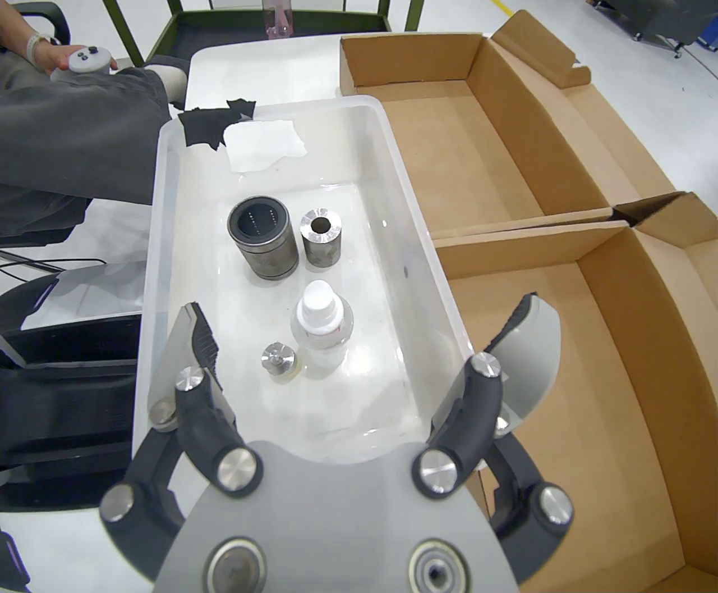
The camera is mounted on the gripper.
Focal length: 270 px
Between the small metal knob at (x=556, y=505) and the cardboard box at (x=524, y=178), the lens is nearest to the small metal knob.
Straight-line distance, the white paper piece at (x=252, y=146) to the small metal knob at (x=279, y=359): 21 cm.
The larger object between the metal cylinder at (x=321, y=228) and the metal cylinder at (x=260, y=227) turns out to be the metal cylinder at (x=260, y=227).
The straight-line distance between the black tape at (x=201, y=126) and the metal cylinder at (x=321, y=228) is 14 cm.
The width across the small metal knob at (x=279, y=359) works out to 3 cm.
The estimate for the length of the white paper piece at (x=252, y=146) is 7 cm.
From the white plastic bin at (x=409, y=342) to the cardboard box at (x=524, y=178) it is 27 cm.
